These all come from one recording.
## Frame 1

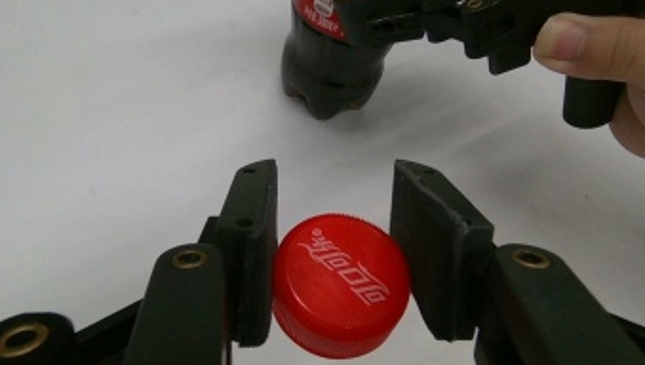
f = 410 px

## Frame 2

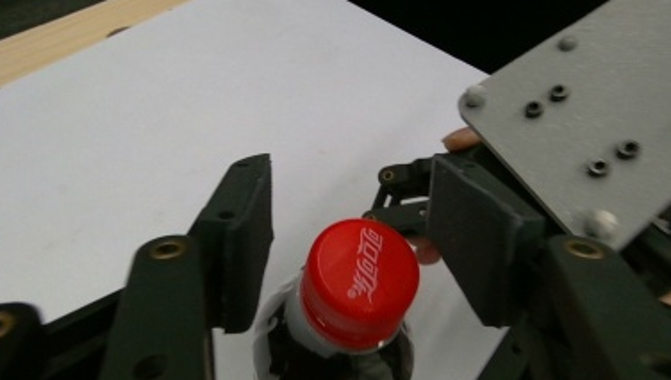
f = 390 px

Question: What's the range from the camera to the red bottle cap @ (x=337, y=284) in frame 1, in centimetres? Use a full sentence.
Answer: The camera sees the red bottle cap @ (x=337, y=284) in frame 1 at a depth of 7.8cm.

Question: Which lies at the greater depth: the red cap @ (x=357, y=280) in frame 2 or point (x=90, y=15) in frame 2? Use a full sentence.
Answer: For the red cap @ (x=357, y=280) in frame 2 versus point (x=90, y=15) in frame 2, the deeper object is point (x=90, y=15) in frame 2.

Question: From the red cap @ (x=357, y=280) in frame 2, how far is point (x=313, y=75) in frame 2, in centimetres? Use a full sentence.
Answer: Going straight from the red cap @ (x=357, y=280) in frame 2 to point (x=313, y=75) in frame 2 covers 35.6cm.

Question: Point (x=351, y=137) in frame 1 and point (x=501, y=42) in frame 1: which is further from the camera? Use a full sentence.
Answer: As for point (x=351, y=137) in frame 1 and point (x=501, y=42) in frame 1, the farther away is point (x=351, y=137) in frame 1.

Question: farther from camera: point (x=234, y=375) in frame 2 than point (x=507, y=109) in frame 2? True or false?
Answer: true

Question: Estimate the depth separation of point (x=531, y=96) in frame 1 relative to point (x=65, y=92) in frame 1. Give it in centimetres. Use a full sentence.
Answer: Behind point (x=65, y=92) in frame 1, at a greater camera distance, sits point (x=531, y=96) in frame 1, by 10.0cm.

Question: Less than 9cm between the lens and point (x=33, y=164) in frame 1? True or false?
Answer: false

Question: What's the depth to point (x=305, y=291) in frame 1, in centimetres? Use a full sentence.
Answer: Looking through the camera, point (x=305, y=291) in frame 1 is about 7.6cm away.

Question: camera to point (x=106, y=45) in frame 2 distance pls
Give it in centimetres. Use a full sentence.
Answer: The distance between the lens and point (x=106, y=45) in frame 2 is 39.5cm.

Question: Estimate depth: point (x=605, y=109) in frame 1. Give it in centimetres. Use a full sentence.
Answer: Looking through the camera, point (x=605, y=109) in frame 1 is about 20.9cm away.

